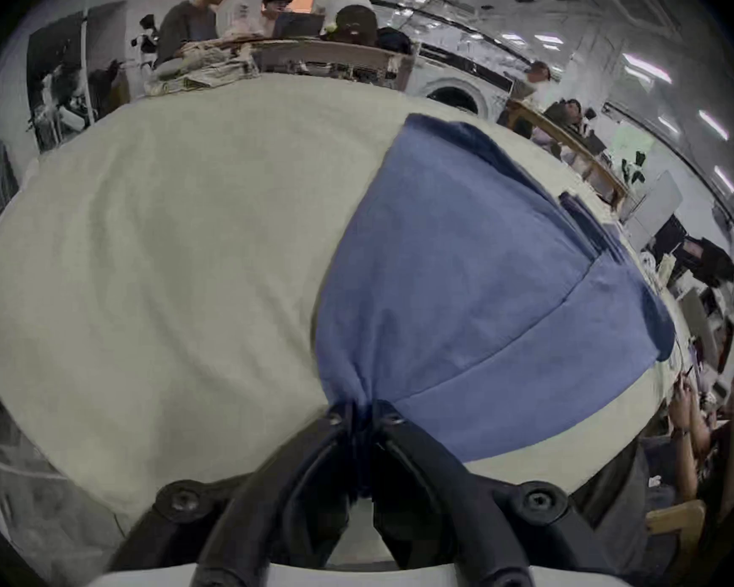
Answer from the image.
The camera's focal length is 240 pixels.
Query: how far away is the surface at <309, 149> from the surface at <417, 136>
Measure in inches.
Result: Roughly 6.5 inches.
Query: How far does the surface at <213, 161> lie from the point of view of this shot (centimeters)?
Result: Roughly 16.9 centimeters.
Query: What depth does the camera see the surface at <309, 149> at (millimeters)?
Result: Roughly 204 millimeters.
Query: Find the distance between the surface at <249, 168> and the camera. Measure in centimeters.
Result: Roughly 17.0 centimeters.
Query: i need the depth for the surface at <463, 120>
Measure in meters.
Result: Roughly 0.543 meters.
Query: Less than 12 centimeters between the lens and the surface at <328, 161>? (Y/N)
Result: N.
